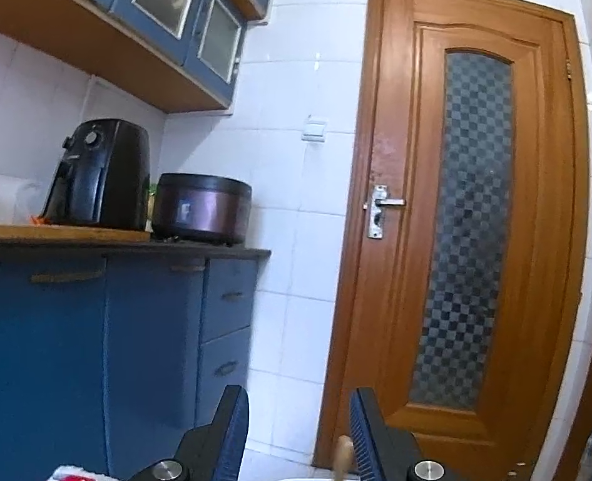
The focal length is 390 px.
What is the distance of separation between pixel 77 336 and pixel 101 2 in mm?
749

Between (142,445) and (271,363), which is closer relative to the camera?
(142,445)

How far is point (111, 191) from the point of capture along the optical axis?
836mm

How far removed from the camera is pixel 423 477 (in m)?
0.07

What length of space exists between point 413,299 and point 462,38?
100.3cm

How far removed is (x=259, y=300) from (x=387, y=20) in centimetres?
118.6

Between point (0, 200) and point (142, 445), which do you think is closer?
point (142, 445)

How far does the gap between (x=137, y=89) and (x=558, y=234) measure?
1563 mm

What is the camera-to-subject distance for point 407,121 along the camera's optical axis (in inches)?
49.79

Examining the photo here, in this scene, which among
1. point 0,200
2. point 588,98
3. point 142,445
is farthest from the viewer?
point 588,98

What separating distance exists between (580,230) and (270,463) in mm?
1437

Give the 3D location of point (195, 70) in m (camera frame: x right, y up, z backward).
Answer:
(-0.327, 0.570, -1.166)

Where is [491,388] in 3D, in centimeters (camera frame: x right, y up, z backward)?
(68.1, -49.2, -114.5)

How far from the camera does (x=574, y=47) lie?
1.11 m

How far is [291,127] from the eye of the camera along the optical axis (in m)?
1.39

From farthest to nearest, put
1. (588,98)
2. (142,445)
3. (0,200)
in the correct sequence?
(588,98) > (0,200) > (142,445)

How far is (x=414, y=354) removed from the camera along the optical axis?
3.999 feet

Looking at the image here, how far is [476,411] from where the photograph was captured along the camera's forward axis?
1.15m

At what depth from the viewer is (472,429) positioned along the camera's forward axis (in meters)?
1.15

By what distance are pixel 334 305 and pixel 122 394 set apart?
0.79 metres

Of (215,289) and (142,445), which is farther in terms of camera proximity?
(215,289)

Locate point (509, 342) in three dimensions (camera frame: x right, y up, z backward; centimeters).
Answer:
(73.1, -32.5, -114.3)

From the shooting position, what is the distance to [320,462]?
1.28 m
